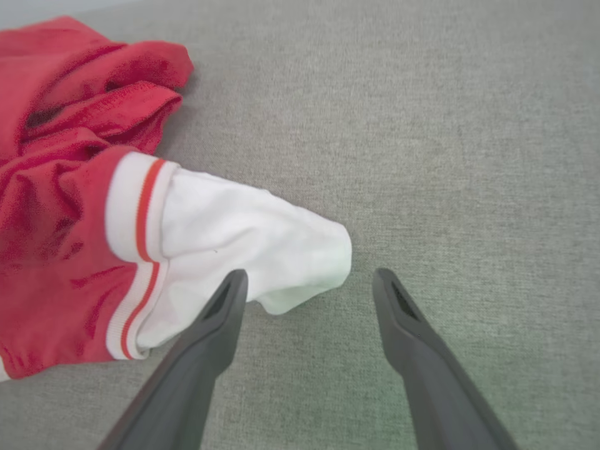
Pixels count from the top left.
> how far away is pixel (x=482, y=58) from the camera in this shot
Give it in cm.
Looks like 19.6cm.
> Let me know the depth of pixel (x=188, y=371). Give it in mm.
I'd say 68mm.
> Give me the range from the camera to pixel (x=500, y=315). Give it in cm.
13.3cm or so.
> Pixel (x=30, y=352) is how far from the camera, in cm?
The camera is 15.3cm from pixel (x=30, y=352).
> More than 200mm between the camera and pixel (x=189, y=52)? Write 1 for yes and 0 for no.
1
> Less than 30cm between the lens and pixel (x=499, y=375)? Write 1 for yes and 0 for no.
1
